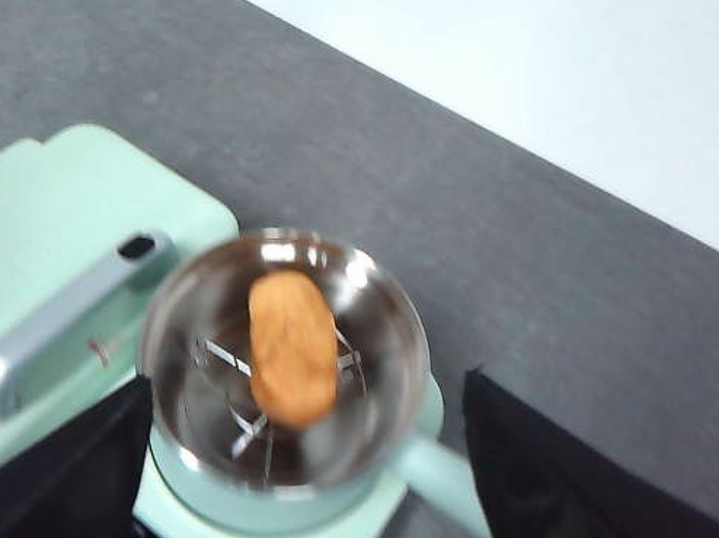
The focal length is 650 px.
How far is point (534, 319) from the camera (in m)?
0.549
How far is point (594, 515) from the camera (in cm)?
7.6
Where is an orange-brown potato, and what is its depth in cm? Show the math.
Pixel: (291, 333)
Opposite edges: (292, 270), (295, 427)
Span in pixels = √((295 − 292)² + (427 − 270)²) = 157 px
Actual span ≈ 8.9 cm
Distance = focal length × actual span / span in pixels = 650 × 8.9 / 157 = 36.8 cm
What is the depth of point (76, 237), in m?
0.433
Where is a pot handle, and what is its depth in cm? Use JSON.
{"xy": [434, 471], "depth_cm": 34.2}
